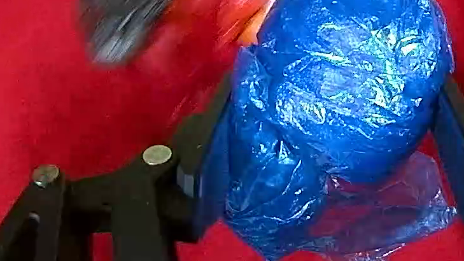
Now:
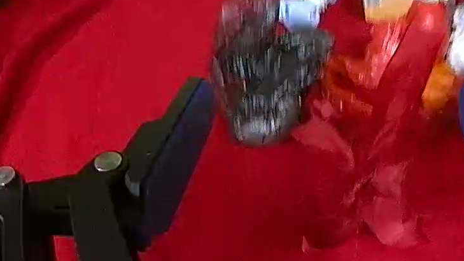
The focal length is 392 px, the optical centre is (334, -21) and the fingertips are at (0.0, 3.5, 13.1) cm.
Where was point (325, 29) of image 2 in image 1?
out of view
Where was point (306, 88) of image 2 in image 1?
[153, 18]
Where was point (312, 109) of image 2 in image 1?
[158, 37]
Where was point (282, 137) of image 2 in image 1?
[129, 58]
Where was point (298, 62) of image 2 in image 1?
out of view
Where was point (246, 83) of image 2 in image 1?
[103, 11]
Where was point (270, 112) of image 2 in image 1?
[120, 37]
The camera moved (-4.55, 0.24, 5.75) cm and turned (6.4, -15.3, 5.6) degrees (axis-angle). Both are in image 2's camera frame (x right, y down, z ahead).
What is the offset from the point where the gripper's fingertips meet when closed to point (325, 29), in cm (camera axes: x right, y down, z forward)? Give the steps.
Match in image 1: out of view, so can't triangulate
Depth ≈ 34.3 cm
Right of the camera = (x - centre x) * depth / focal length = (325 - 334) * 34.3 / 392 = -0.8 cm
Down from the camera = (y - centre y) * depth / focal length = (29 - (-21)) * 34.3 / 392 = 4.4 cm
From the fingertips = (right, down, depth) - fingertips = (-0.8, 4.4, 34.3) - (0.0, 3.5, 13.1) = (-0.8, 0.9, 21.2) cm
If I closed now, would that point be between the fingertips? no
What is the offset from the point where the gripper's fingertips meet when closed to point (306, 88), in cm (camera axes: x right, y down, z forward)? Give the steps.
Match in image 1: (153, 18)
Lens distortion: too large to triangulate
Depth ≈ 30.0 cm
Right of the camera ≈ -2.2 cm
Down from the camera ≈ 8.6 cm
From the fingertips = (right, down, depth) - fingertips = (-2.2, 8.6, 30.0) - (0.0, 3.5, 13.1) = (-2.2, 5.1, 16.9) cm
If I closed now, would that point be between the fingertips? no
